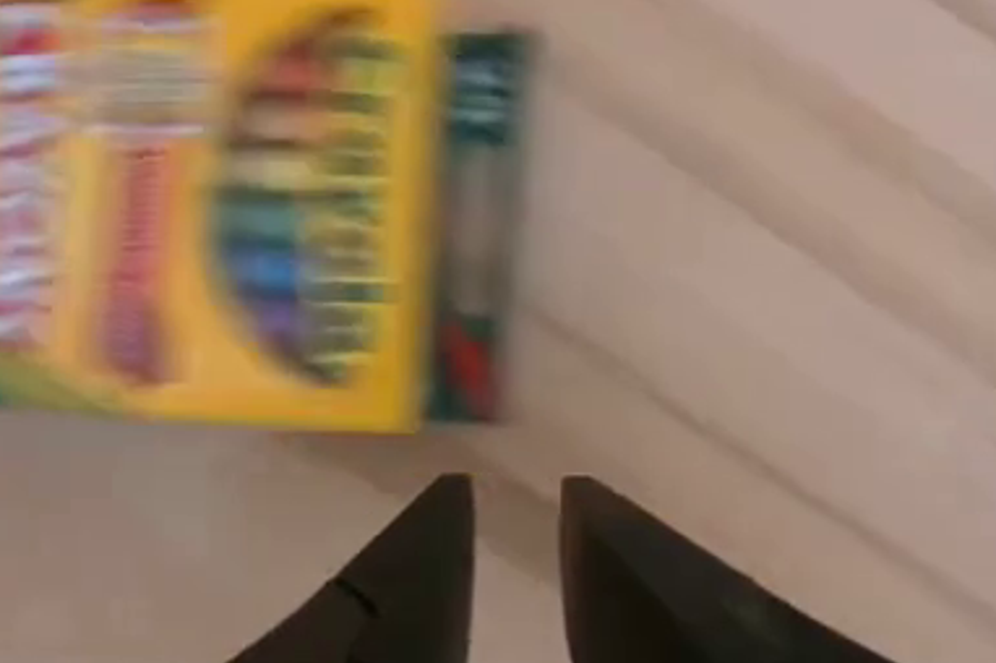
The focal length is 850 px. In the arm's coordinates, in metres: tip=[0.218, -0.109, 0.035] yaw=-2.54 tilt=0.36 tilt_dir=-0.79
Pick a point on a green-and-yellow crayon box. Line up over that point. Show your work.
Green-and-yellow crayon box: pixel (131, 199)
Where the gripper would land: (523, 460)
Error right in the image ≈ -0.061 m
Error up in the image ≈ 0.044 m
Image right, in the arm's axes = (cos(yaw), sin(yaw)) = (cos(-2.54), sin(-2.54)) = (-0.824, -0.566)
Image up, in the arm's axes = (-sin(yaw), cos(yaw)) = (0.566, -0.824)
Move = error right · image right + error up · image up = -0.061 · (-0.824, -0.566) + 0.044 · (0.566, -0.824) = (0.075, -0.002) m
Target = tip + move = (0.218, -0.109) + (0.075, -0.002) = (0.293, -0.111) m
Length of the move = √(0.075² + (-0.002)²) = 0.075 m
Lined up already (within 0.02 m)? 0.075 ≥ 0.02, so no
